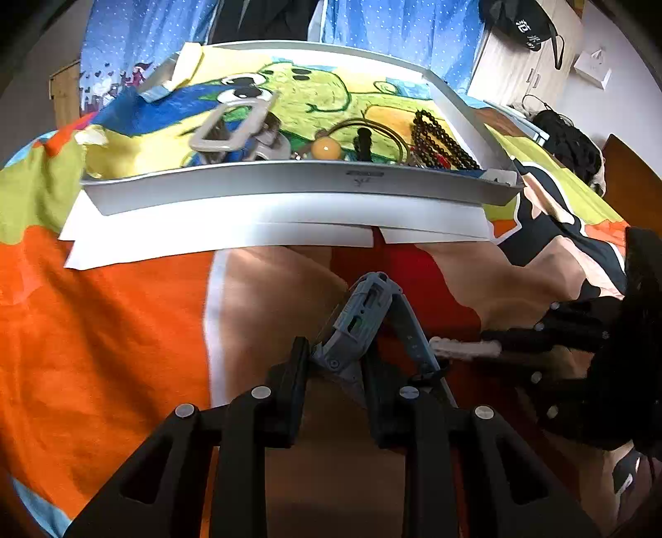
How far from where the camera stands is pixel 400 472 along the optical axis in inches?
3.50

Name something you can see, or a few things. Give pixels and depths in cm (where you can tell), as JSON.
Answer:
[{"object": "blue-grey watch", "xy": [360, 314], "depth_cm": 10.4}, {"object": "orange bead", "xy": [325, 149], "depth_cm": 13.5}, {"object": "blue curtain", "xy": [393, 25]}, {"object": "dark bag", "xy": [567, 145]}, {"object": "grey tray", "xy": [289, 182], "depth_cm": 13.7}, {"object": "dark bead bracelet", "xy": [438, 140]}]

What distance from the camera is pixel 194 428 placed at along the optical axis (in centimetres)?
6.0

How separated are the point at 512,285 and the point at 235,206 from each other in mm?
236

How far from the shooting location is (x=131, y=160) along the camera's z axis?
0.433 feet

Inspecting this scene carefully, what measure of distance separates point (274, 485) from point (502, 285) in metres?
0.227

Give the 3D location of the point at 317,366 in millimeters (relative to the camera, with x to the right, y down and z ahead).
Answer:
(-6, 37, 102)

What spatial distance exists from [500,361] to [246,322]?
161 mm

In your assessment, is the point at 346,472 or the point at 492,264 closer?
the point at 346,472

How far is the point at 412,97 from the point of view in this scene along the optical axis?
0.251 metres

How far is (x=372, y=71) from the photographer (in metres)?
0.255

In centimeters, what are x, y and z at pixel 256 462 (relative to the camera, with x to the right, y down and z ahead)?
(-1.9, 4.7, 5.1)

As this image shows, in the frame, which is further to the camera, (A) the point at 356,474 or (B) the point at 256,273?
(B) the point at 256,273

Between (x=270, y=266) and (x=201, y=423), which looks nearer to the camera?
(x=201, y=423)

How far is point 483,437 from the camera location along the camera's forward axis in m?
0.052

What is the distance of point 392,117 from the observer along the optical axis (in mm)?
213

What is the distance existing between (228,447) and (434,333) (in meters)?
0.147

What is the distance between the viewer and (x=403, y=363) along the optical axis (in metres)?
0.142
